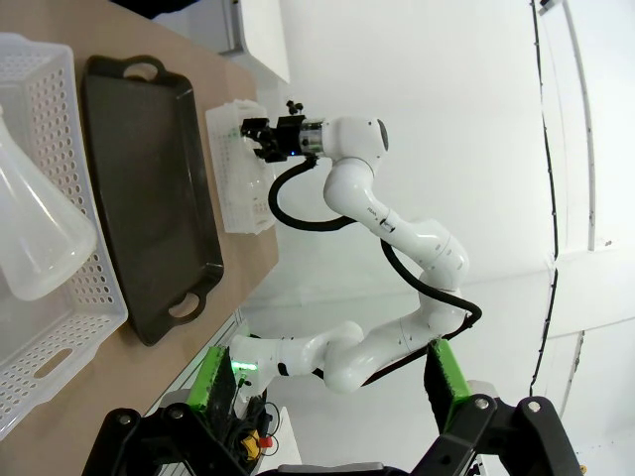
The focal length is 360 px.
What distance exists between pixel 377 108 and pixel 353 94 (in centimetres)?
12.7

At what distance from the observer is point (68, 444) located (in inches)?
11.13

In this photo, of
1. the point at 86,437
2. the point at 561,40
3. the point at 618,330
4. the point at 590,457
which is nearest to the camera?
the point at 86,437

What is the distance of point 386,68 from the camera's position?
1493 mm

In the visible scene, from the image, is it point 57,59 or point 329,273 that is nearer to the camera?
point 57,59

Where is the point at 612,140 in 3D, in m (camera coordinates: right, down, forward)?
(1.482, -0.512, 1.304)

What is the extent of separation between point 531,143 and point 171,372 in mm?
1677

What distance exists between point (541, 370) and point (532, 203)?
94.0 centimetres

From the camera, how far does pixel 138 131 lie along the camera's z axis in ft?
1.574

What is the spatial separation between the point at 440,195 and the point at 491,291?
0.544m

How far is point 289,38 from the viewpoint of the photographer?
1535 mm

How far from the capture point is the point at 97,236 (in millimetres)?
310

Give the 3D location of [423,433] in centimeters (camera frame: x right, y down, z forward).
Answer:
(62.5, 112.6, 184.4)

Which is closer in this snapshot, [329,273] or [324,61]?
[324,61]

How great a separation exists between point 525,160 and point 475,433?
1716 mm

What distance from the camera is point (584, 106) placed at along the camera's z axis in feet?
4.299

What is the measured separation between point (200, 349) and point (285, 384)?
144.6 cm

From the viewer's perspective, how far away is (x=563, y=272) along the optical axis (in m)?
1.516

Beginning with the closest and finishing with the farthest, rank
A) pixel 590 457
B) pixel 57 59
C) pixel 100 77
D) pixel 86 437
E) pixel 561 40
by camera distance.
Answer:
1. pixel 57 59
2. pixel 86 437
3. pixel 100 77
4. pixel 561 40
5. pixel 590 457

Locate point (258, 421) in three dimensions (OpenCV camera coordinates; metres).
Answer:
(-0.196, 0.603, 1.095)

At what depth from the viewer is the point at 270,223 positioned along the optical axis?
2.852 ft

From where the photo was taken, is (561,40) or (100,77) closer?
(100,77)

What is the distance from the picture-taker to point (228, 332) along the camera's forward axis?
1.003m
